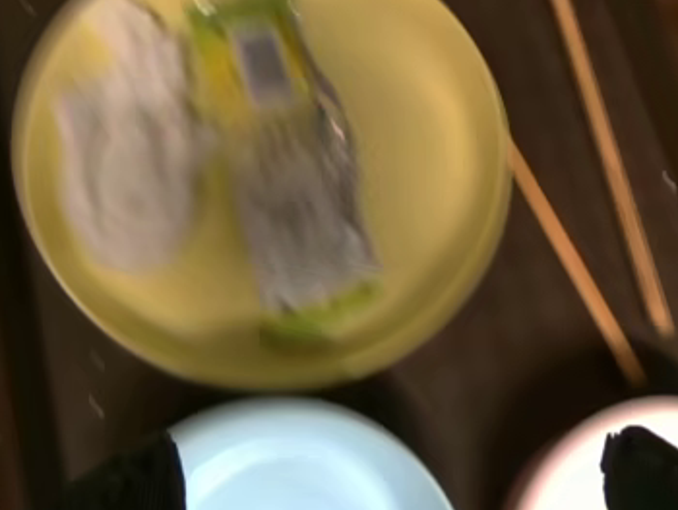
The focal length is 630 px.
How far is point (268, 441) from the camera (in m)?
0.223
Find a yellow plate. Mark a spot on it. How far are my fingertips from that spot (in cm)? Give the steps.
Where the fingertips would meet: at (381, 464), depth ≈ 9.5 cm
Yellow plate: at (398, 57), depth ≈ 27.1 cm
Forward = object depth - fingertip depth = 27.1 - 9.5 = 17.6 cm
Right of the fingertips ≈ 0.5 cm
Down from the fingertips ≈ -11.3 cm
Distance = √(forward² + right² + down²) = √(17.6² + 0.5² + (-11.3)²) = 20.9 cm
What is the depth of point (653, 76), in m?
0.294
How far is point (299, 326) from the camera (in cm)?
24.2
